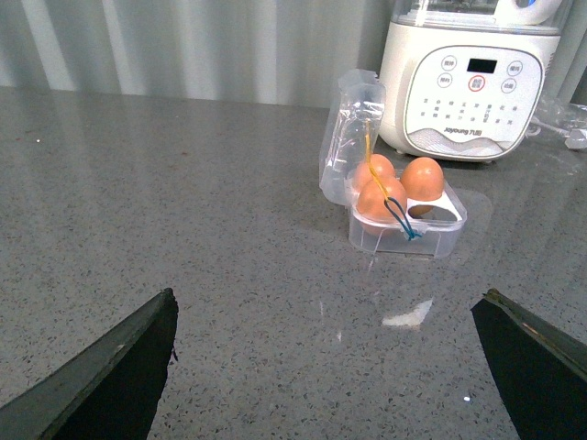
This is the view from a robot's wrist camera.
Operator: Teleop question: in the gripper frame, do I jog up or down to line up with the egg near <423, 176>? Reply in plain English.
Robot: To aim directly at the egg near <423, 176>, the end effector must shift, in its own frame, down.
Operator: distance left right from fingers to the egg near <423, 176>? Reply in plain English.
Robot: Laterally, the egg near <423, 176> lies away from the gripper tips by 11.2 cm right.
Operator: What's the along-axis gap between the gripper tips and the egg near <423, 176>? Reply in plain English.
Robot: Depth-wise, along the approach, the egg near <423, 176> lies in front of the fingers by 23.9 cm.
